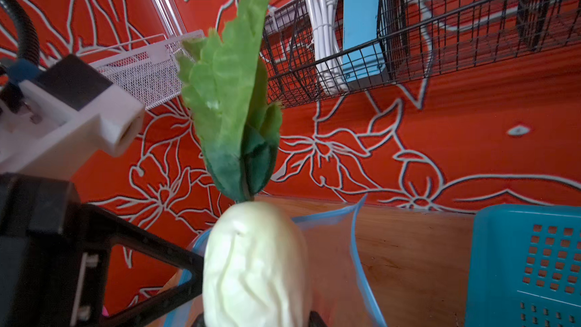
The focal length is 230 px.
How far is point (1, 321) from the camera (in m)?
0.069
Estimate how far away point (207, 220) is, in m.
0.719
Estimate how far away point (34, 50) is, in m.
0.133
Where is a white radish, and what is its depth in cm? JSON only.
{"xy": [255, 272], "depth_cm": 8.0}
